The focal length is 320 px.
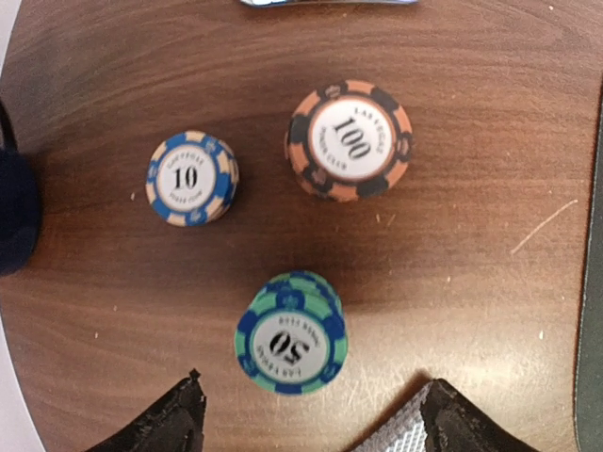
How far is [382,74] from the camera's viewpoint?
13.4 cm

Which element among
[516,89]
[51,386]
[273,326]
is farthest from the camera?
[51,386]

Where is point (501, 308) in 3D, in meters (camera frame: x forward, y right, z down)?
(0.138, 0.097, 0.037)

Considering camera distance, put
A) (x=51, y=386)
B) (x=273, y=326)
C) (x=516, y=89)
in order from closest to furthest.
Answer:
(x=273, y=326)
(x=516, y=89)
(x=51, y=386)

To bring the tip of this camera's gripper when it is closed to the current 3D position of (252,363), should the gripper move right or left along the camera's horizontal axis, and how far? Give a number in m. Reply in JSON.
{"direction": "left", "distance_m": 0.021}

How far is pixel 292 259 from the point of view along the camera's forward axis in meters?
0.142

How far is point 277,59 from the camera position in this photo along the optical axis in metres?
0.136

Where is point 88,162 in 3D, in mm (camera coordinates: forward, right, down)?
(145, -124, -41)

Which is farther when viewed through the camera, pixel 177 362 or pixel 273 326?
pixel 177 362

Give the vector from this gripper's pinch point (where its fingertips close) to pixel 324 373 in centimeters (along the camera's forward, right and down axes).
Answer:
(1.2, 0.4, -0.4)

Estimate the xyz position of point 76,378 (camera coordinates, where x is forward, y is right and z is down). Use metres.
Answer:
(0.155, -0.152, 0.093)

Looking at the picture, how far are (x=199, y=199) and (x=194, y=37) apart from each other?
92 mm

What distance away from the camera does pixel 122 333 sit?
0.150 meters

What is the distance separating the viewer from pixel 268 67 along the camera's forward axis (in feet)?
0.449

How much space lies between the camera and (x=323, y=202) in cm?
14.0

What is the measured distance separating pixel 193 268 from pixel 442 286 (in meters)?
0.118

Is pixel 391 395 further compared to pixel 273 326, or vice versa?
pixel 391 395

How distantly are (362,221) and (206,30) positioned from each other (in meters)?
0.128

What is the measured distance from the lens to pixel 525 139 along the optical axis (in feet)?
0.432

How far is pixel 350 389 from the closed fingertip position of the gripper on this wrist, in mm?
60

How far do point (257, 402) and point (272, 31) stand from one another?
189 millimetres

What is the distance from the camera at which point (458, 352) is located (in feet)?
0.461

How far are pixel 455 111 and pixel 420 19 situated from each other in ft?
0.176

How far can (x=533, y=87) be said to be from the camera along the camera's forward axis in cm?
12.9

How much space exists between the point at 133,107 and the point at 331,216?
11.9 centimetres

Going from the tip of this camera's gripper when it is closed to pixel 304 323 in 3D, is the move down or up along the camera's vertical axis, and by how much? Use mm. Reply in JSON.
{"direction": "up", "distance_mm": 23}
